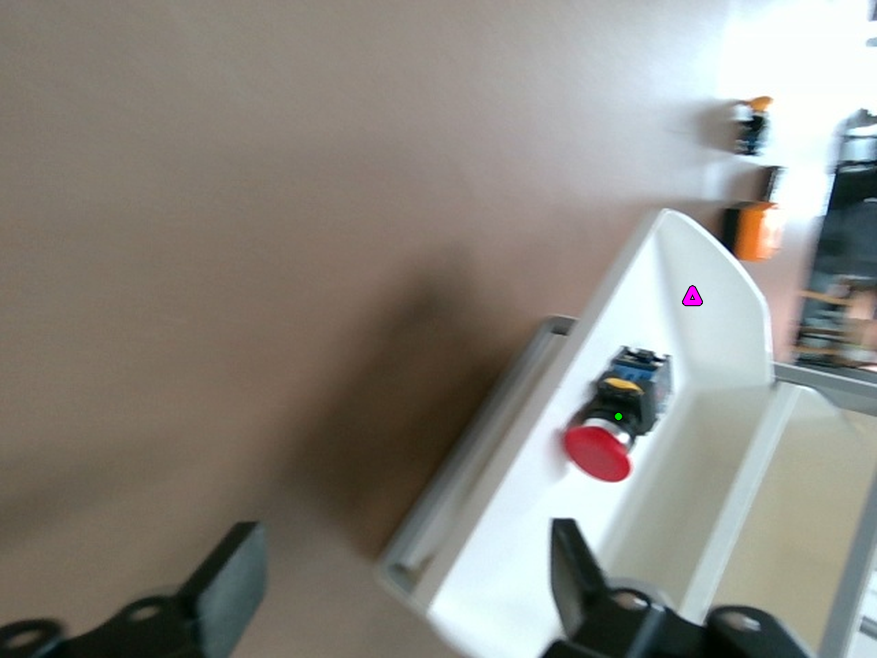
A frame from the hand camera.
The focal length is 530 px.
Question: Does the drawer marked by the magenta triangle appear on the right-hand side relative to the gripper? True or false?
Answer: true

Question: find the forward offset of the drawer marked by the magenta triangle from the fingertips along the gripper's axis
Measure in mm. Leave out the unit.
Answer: 235

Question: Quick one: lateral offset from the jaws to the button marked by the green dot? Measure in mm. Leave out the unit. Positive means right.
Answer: 119

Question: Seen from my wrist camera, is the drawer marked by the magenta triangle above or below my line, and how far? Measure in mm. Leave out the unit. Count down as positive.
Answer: -71

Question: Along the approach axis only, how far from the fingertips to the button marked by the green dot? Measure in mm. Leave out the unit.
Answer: 164

